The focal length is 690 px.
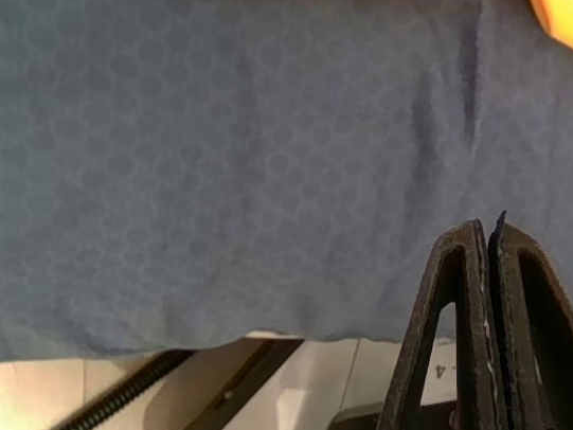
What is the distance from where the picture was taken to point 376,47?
20.8 centimetres

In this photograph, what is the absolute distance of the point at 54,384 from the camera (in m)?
0.738

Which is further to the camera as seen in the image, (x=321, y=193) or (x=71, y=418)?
(x=71, y=418)

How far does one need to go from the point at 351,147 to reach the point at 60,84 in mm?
81

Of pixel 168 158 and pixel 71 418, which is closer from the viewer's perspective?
pixel 168 158

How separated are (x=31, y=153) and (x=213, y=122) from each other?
0.047m

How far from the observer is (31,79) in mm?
192

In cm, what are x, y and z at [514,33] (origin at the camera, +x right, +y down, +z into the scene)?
(7.3, -5.9, 21.7)

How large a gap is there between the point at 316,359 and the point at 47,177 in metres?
0.379

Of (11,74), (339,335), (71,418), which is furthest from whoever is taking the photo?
(71,418)

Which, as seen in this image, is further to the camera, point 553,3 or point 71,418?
point 71,418

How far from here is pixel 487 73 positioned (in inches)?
8.52

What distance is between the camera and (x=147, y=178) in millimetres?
207

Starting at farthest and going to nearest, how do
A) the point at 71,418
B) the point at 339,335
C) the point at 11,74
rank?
1. the point at 71,418
2. the point at 339,335
3. the point at 11,74

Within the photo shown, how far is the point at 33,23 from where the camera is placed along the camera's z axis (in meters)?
0.189

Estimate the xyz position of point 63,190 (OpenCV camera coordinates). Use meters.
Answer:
(-0.059, -0.006, 0.203)

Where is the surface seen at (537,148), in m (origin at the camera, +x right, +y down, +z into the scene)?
(0.087, -0.024, 0.232)

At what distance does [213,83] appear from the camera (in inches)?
7.92

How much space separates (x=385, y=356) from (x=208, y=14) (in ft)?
1.376

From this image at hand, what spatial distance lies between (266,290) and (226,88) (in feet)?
0.249

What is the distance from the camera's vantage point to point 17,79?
0.628ft

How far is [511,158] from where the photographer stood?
230 millimetres

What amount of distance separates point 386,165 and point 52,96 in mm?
95
